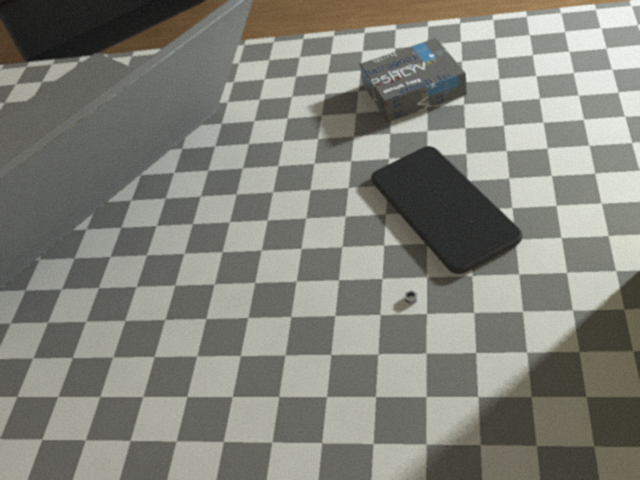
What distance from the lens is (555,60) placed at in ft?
2.487

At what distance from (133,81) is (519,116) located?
0.371 metres

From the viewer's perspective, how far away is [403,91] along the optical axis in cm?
72.3

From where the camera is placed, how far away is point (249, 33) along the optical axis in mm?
2461

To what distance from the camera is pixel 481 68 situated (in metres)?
0.771

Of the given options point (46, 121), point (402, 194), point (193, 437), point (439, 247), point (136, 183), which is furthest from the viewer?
point (46, 121)

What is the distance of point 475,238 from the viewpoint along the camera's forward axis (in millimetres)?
608

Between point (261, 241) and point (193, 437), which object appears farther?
point (261, 241)

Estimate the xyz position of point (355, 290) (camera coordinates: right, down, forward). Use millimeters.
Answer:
(30, 42, 605)

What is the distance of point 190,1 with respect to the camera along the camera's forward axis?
266.4cm

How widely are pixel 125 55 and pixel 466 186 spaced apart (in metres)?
0.498

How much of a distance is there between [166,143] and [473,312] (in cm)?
36.7

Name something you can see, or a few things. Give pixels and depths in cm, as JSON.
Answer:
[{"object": "phone", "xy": [446, 209], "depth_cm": 63.6}]

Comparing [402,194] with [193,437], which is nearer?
[193,437]

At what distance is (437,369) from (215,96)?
0.384 m

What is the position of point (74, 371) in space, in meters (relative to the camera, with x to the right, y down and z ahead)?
(-0.203, 0.109, 0.601)

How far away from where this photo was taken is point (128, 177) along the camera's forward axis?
737 millimetres

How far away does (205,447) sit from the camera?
1.750 feet
